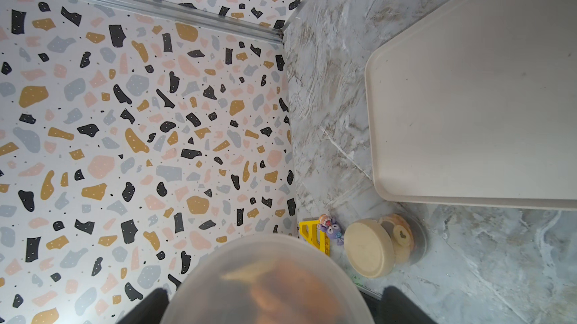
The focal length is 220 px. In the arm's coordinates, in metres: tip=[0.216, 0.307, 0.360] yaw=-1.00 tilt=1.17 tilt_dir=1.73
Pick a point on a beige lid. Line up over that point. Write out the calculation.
Beige lid: at (368, 240)
Going straight down, the gripper lands at: (277, 299)
Gap right in the picture ≈ -0.159 m (as if seen from straight overhead; perspective puts the point's pixel right of the landing spot)
Gap up in the picture ≈ -0.064 m (as if seen from straight overhead; perspective puts the point's pixel above the landing spot)
Picture right, in the arm's axes = (cos(yaw), sin(yaw)) = (cos(-1.00), sin(-1.00)) = (0.540, -0.841)
Picture up, in the arm's axes = (-sin(yaw), cos(yaw)) = (0.841, 0.540)
Move = gap right × picture right + gap up × picture up = -0.159 × (0.540, -0.841) + (-0.064) × (0.841, 0.540) = (-0.140, 0.099) m
New position = tip + move = (0.216, 0.307) + (-0.140, 0.099) = (0.076, 0.406) m
Distance to move = √((-0.140)² + 0.099²) = 0.171 m
Lined up before the move (within 0.02 m)? 0.171 ≥ 0.02, so no
